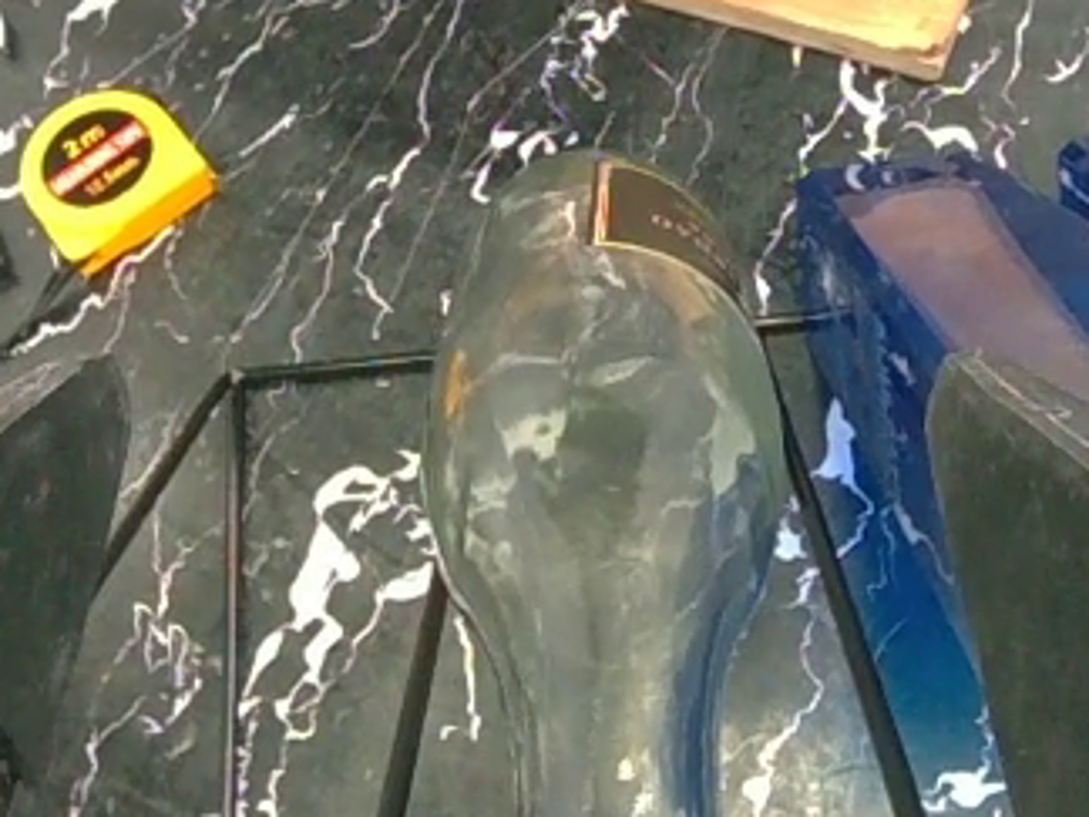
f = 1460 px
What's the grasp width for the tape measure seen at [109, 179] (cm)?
around 5.5 cm
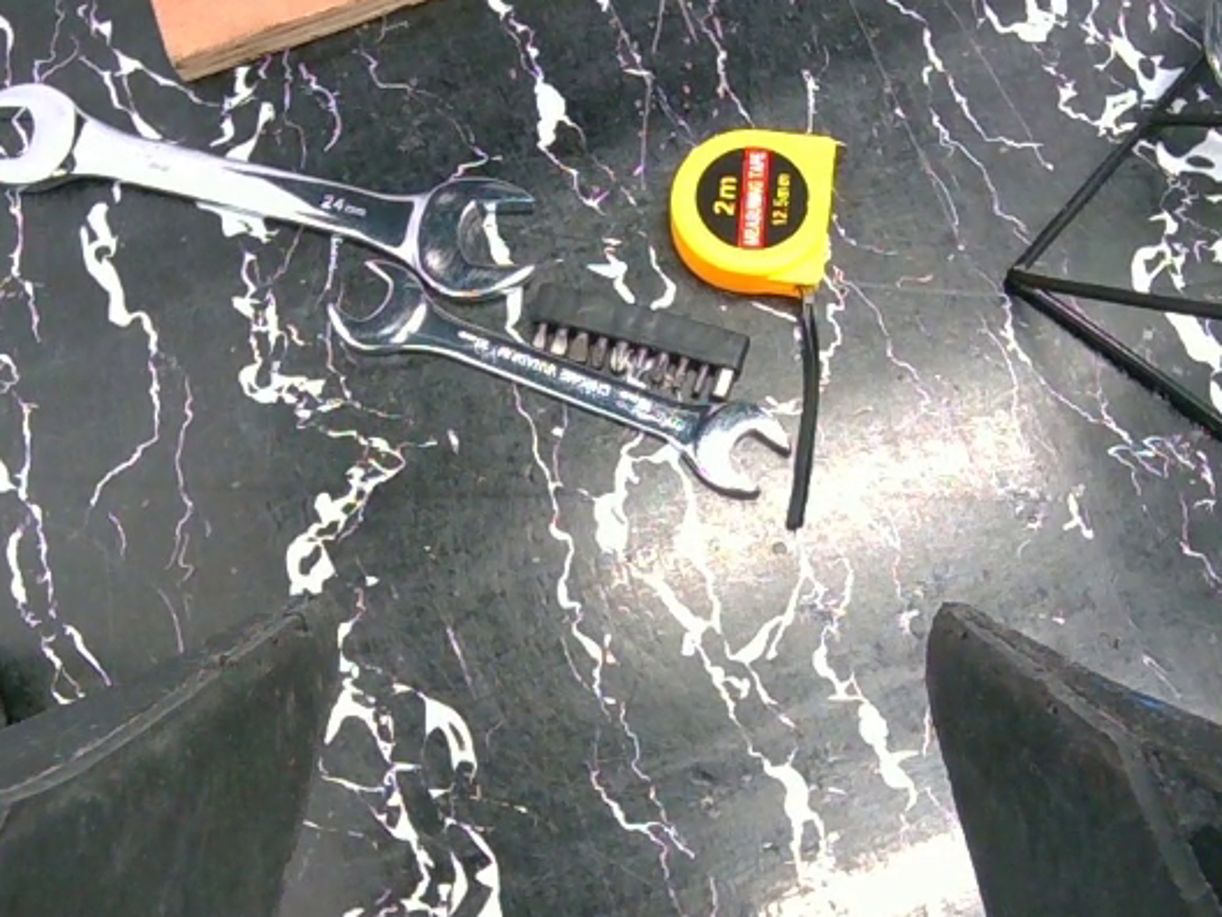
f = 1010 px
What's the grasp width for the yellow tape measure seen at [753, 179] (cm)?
around 5.5 cm
